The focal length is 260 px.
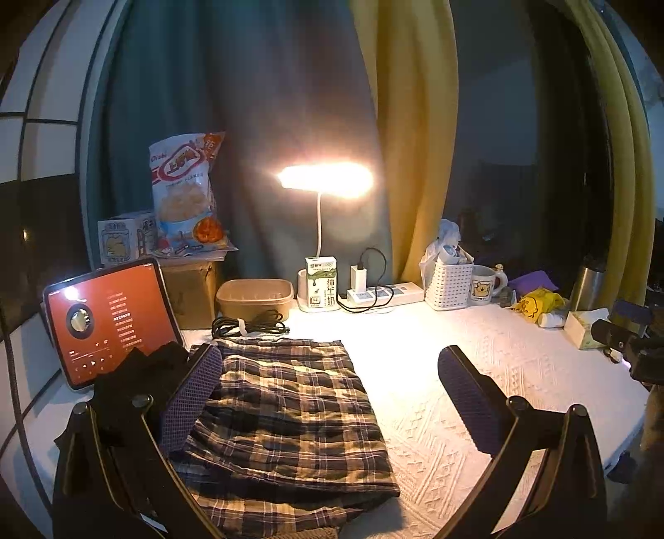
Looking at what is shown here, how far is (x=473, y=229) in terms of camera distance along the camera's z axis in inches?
29.03

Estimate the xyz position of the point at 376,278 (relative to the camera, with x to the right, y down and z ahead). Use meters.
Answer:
(0.118, 0.009, 0.638)

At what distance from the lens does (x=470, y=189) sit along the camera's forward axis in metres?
0.707

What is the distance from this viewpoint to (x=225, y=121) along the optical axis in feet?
1.557

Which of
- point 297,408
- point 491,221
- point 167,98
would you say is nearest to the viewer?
point 297,408

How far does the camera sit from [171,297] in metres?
0.436

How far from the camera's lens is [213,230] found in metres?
0.513

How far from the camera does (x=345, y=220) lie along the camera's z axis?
55.2cm

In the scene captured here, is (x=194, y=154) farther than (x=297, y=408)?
Yes

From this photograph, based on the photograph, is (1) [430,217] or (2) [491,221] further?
(2) [491,221]

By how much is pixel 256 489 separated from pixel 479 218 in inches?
35.13

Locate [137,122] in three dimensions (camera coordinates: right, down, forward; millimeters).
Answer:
(-484, -385, 418)

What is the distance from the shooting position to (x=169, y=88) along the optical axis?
0.414m

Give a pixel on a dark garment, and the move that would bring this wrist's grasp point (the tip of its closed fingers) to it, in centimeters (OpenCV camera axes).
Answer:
[137,381], offset (-27.9, 11.9, 13.7)

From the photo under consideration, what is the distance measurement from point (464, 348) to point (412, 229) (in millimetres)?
307

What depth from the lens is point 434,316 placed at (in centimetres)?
54.3

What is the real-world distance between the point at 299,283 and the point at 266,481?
467mm

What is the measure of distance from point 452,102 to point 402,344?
0.534 m
